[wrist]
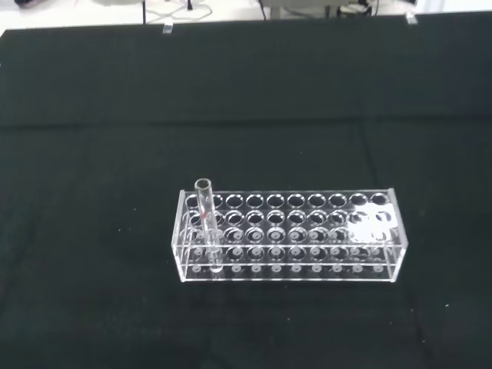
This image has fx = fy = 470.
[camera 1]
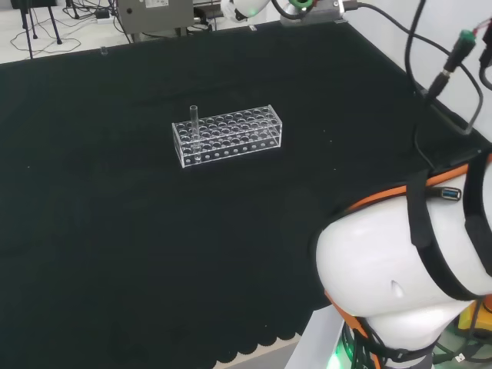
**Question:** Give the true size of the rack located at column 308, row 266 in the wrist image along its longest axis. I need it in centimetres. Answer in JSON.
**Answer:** {"answer_cm": 24.7}

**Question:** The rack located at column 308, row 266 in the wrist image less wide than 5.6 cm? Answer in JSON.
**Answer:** {"answer": false}

